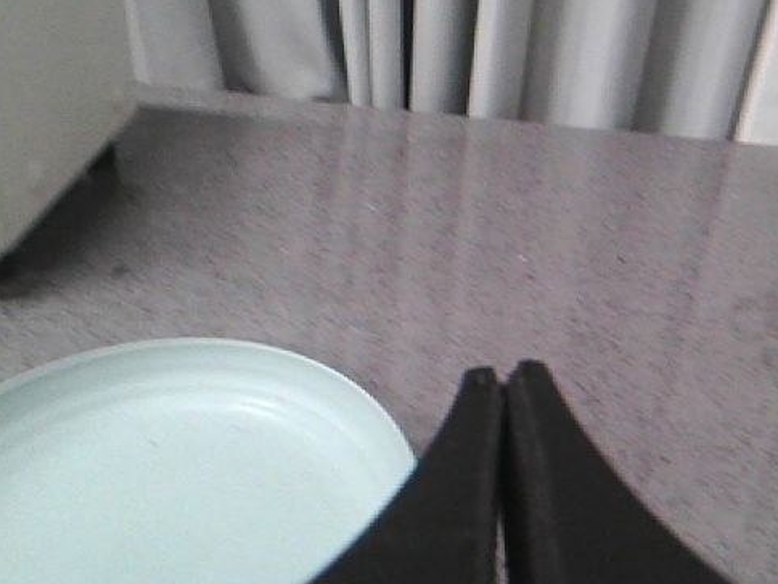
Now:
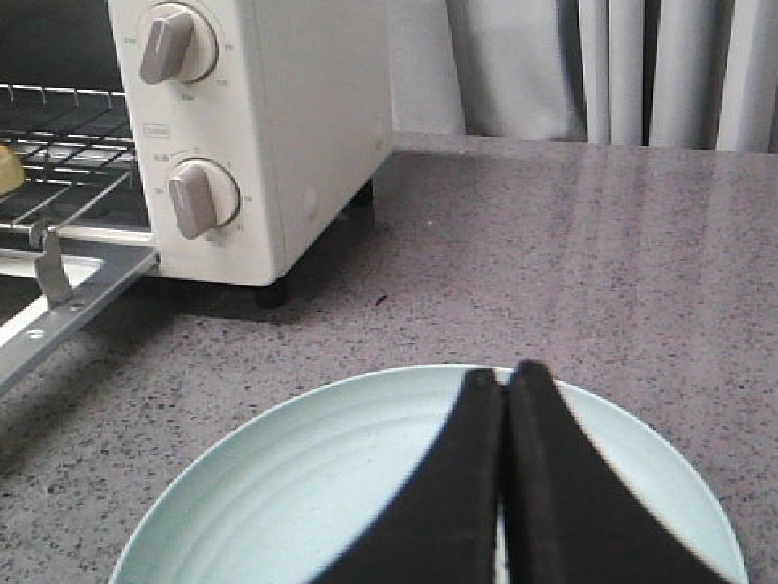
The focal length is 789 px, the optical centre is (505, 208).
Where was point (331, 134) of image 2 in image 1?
[60, 102]
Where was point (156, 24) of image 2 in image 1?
out of view
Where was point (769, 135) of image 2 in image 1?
[518, 103]
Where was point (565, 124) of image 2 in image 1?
[327, 83]
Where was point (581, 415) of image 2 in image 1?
[306, 381]
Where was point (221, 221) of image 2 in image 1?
out of view
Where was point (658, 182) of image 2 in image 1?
[410, 148]
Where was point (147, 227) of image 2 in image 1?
out of view
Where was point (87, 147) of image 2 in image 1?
out of view
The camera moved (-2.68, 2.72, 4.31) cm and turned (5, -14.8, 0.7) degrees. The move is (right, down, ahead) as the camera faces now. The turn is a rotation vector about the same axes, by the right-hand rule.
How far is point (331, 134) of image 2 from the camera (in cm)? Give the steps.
Match in image 1: (60, 102)
Lens distortion: small
Corrected for the turn = (60, 102) rotated by (-5, 14.8, -0.7) degrees = (301, 183)
Parallax in y = 183 - 134 = 49 px
Pixels from centre = 183 - 208 = -25 px
Depth = (focal length · move down - pixels from centre · move ahead) / parallax = (789 · 2.72 - (-25) · 4.31) / 49 = (2146.08 - (-107.75)) / 49 = 2253.83 / 49 = 46.0 cm
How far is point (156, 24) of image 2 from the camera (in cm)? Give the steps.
Match in image 1: out of view, so can't triangulate
Depth by eye ≈ 34.0 cm
